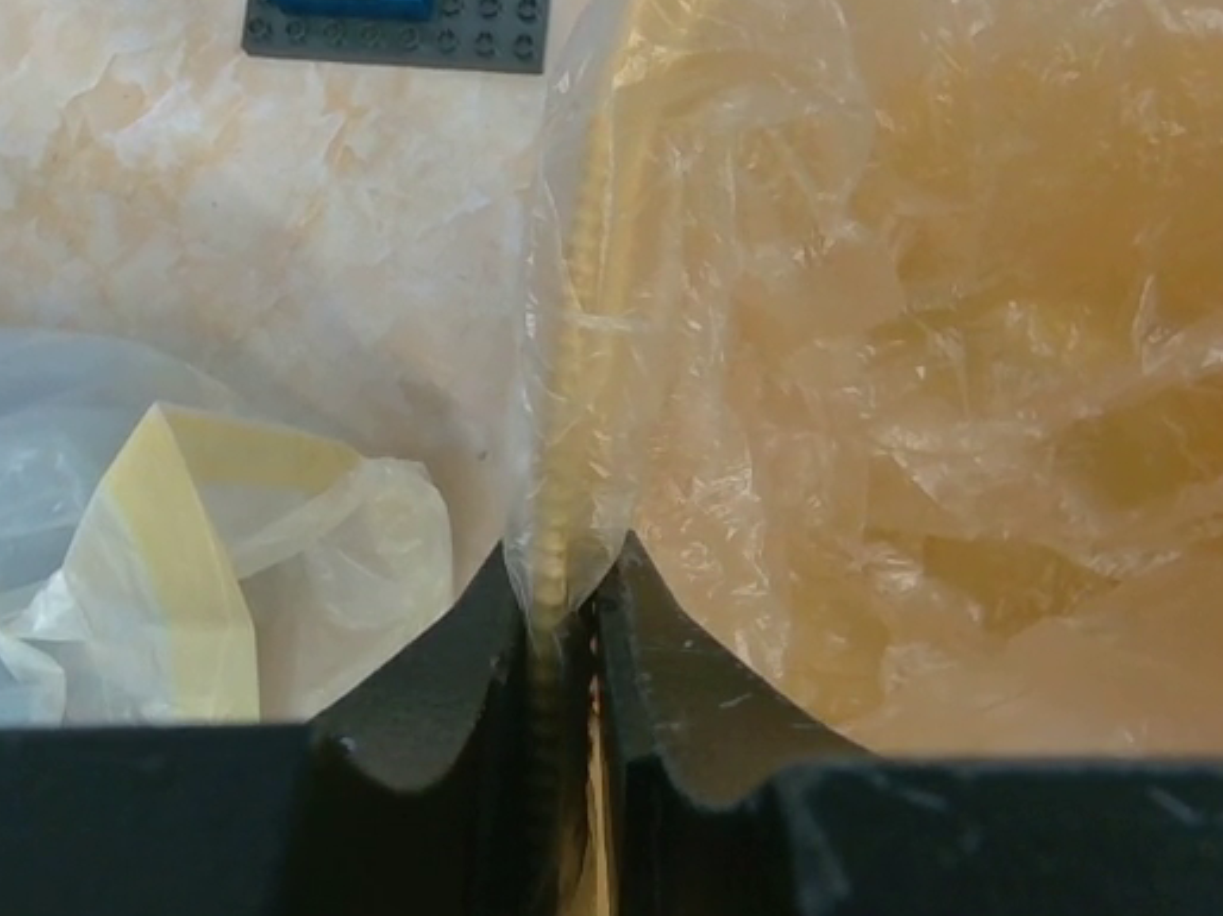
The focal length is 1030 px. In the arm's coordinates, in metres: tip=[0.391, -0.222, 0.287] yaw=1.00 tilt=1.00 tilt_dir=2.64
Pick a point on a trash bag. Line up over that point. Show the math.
Trash bag: pixel (1045, 251)
Going straight down, the gripper lands at: (638, 552)
Error right in the picture ≈ 0.097 m
Error up in the picture ≈ 0.066 m
Picture right, in the arm's axes = (cos(yaw), sin(yaw)) = (cos(1.00), sin(1.00)) = (0.540, 0.841)
Picture up, in the arm's axes = (-sin(yaw), cos(yaw)) = (-0.841, 0.540)
Move = error right × picture right + error up × picture up = 0.097 × (0.540, 0.841) + 0.066 × (-0.841, 0.540) = (-0.003, 0.117) m
Target = tip + move = (0.391, -0.222) + (-0.003, 0.117) = (0.388, -0.105) m
Distance to move = √((-0.003)² + 0.117²) = 0.117 m
Lined up before the move (within 0.02 m)? 0.117 ≥ 0.02, so no
